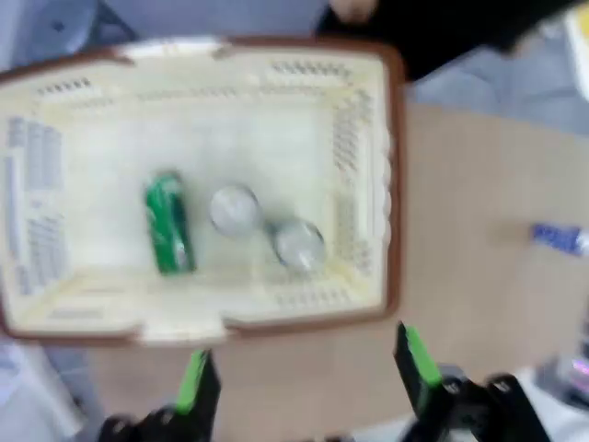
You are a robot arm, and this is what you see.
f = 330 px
camera range to the green can at column 167, row 224: 37.9 centimeters
the green can at column 167, row 224 aperture needed: 4.7 centimeters
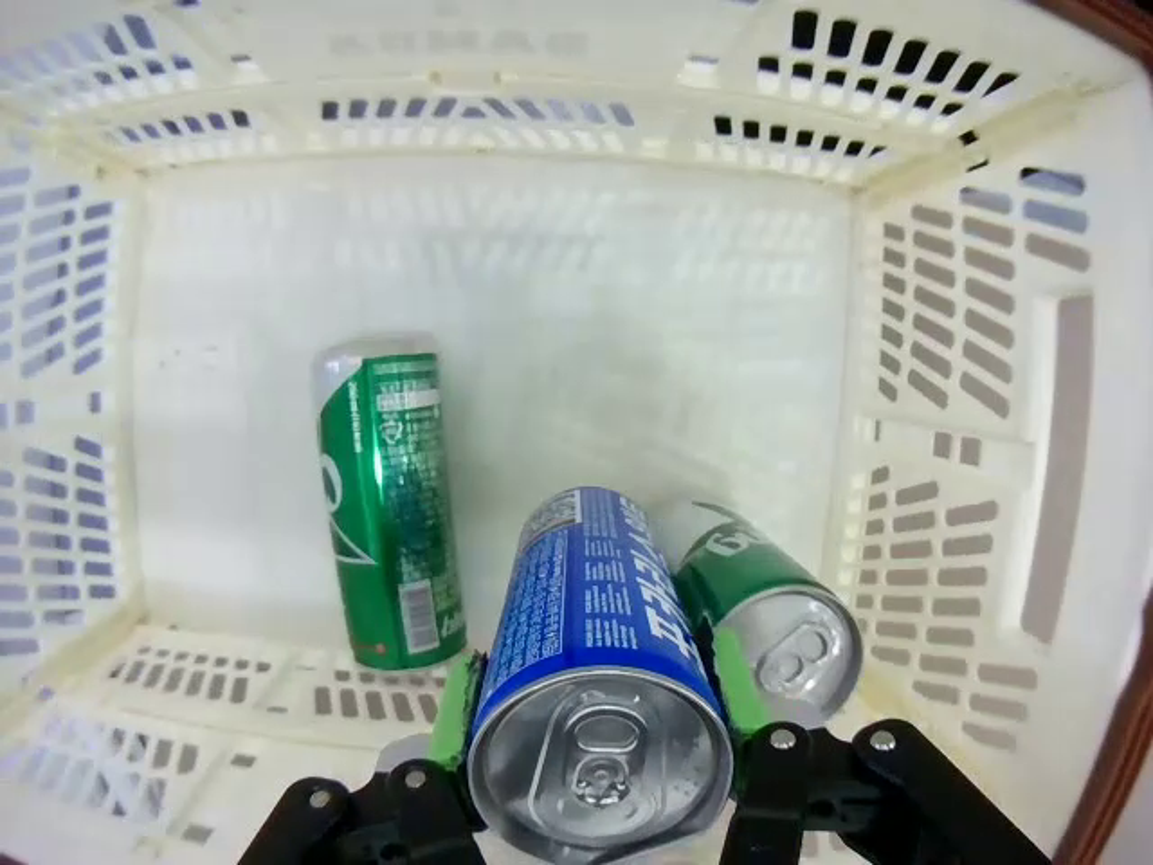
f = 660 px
camera range to the blue can at column 606, row 649: 10.5 centimeters
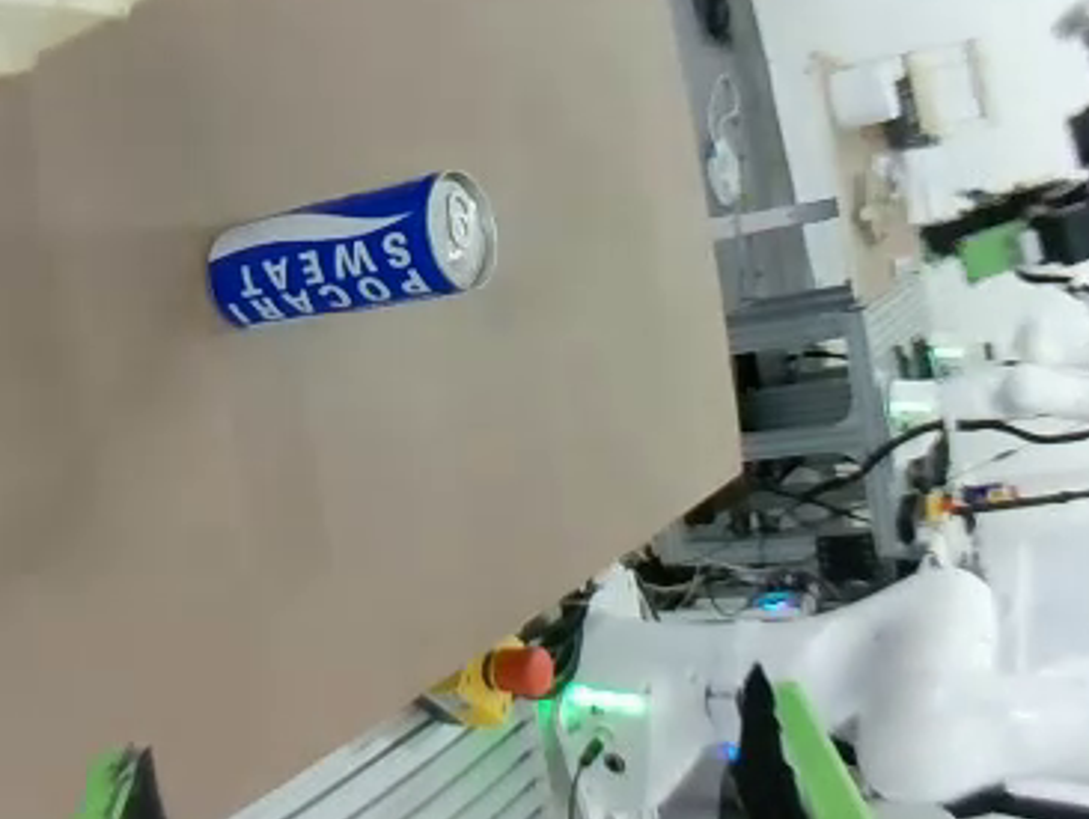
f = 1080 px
camera range to the can at column 352, row 251: 44.9 centimeters
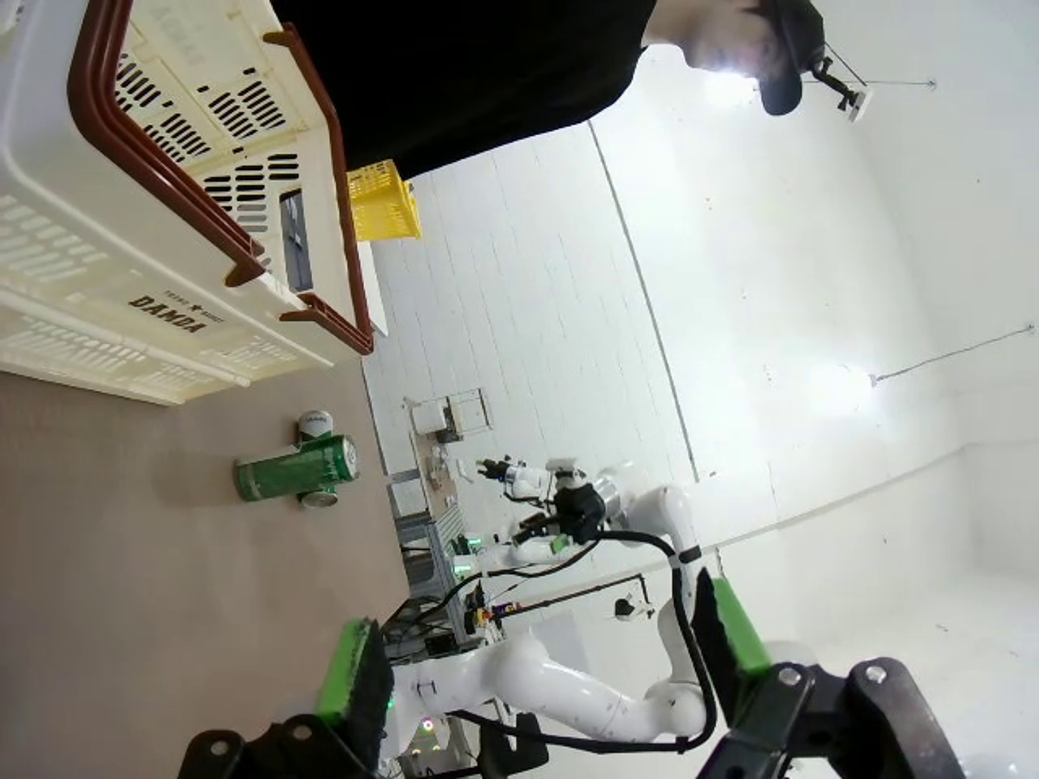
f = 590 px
camera range to the basket at column 148, row 244: 20.1 centimeters
